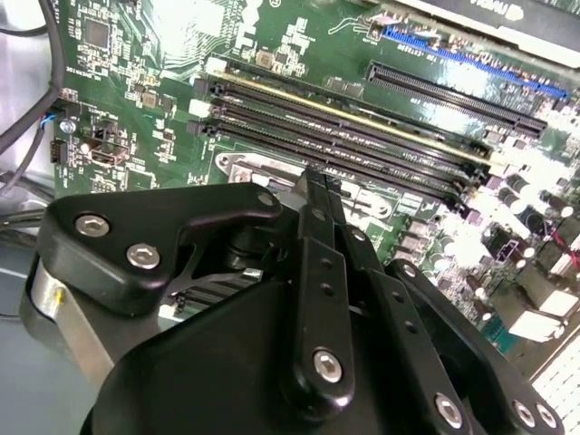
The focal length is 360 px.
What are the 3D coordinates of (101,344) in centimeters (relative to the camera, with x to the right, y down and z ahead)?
(-3.3, 2.3, 6.4)

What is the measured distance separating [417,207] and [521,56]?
0.110 m

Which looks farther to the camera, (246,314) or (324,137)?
(324,137)

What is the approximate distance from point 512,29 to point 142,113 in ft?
0.549

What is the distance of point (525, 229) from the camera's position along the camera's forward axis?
205mm

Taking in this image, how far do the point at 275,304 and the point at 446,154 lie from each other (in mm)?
143

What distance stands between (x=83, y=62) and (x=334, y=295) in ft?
0.589

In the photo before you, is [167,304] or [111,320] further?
[167,304]

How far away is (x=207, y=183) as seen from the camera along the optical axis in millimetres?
207

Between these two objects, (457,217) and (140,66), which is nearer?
(140,66)

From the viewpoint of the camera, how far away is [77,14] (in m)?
0.170

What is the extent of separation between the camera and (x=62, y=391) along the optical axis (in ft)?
0.615

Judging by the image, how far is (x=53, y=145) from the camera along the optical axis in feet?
0.648

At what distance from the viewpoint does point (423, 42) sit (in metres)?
0.159

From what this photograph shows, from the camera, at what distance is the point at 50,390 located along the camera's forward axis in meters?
0.186

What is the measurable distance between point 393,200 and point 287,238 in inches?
4.40

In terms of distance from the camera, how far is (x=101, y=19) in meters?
0.171

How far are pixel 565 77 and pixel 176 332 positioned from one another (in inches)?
4.97

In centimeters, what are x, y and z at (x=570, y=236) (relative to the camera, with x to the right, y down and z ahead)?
(15.4, 1.2, 19.3)

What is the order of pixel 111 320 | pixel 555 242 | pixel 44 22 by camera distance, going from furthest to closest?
pixel 555 242, pixel 44 22, pixel 111 320

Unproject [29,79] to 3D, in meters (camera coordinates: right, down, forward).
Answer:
(-0.145, -0.076, 0.199)

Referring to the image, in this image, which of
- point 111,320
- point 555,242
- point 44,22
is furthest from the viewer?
point 555,242

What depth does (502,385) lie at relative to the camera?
0.269ft
